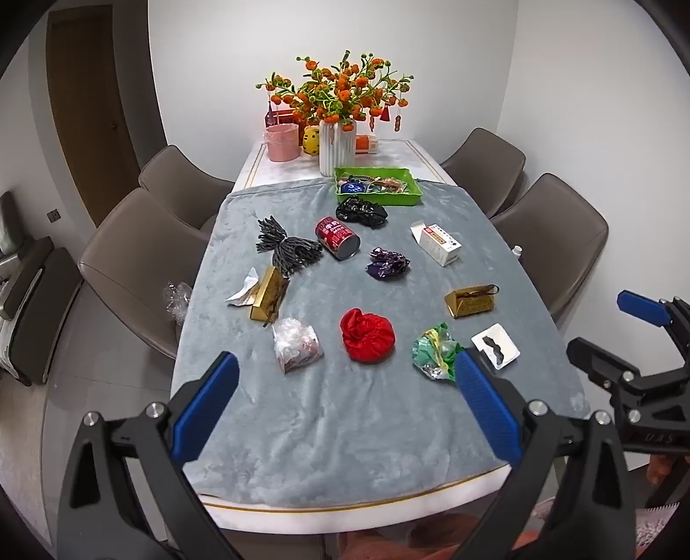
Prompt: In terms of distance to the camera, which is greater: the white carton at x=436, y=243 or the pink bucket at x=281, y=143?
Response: pink bucket

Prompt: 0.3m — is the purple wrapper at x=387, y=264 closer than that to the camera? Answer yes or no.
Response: No.

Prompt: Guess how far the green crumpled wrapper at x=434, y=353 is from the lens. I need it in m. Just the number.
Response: 0.375

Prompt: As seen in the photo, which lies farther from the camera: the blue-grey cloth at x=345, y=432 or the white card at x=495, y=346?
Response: white card

